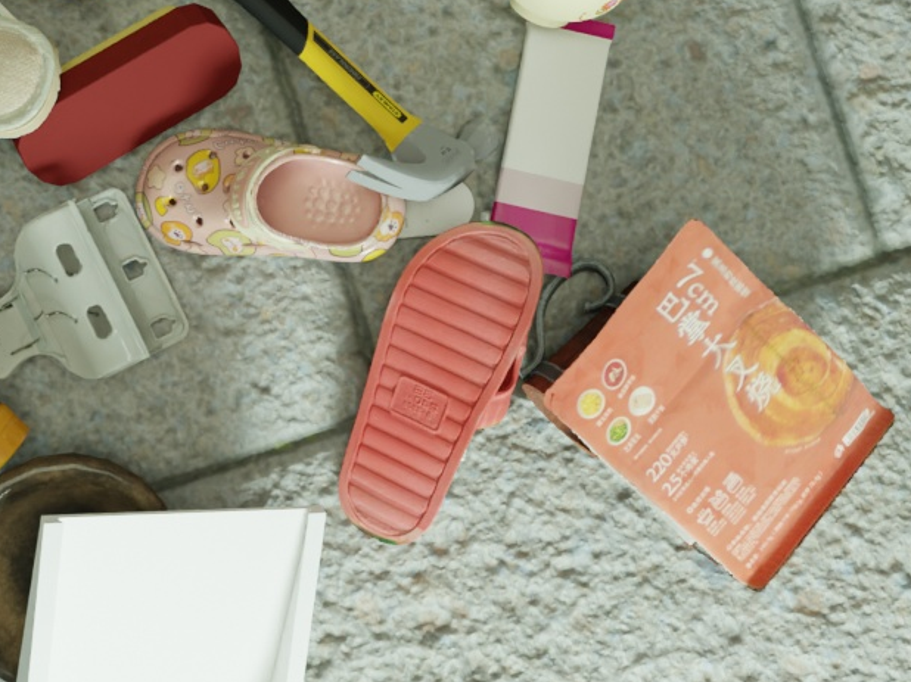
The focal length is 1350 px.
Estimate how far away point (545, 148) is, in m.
0.997
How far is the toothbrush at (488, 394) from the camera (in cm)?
100.1
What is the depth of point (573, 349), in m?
0.938
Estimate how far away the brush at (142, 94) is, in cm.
97.1
